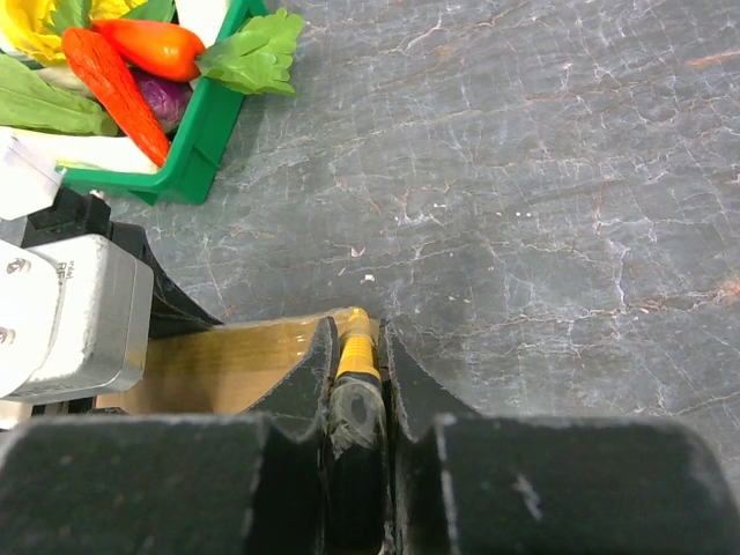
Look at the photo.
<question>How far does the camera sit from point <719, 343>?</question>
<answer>26.0cm.</answer>
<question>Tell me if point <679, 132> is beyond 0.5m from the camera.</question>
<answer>No.</answer>
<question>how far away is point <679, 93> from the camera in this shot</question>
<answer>31.6cm.</answer>
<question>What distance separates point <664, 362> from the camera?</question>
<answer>26.6cm.</answer>
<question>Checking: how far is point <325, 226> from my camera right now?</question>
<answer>36.9cm.</answer>
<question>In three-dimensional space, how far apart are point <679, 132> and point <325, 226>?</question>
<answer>26.3cm.</answer>
